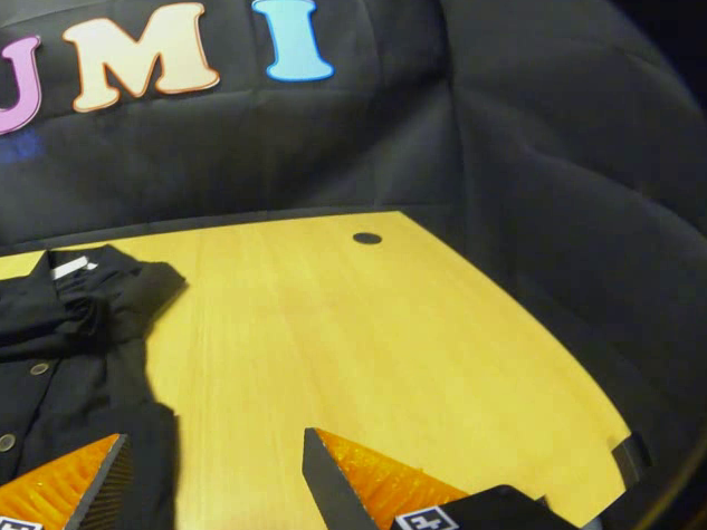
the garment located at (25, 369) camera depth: 26 cm
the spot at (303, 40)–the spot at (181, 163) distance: 49 cm
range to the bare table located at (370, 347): 39 cm
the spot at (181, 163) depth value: 80 cm
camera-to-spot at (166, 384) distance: 30 cm
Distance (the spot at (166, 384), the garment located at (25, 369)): 18 cm
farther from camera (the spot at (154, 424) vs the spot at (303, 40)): the spot at (303, 40)
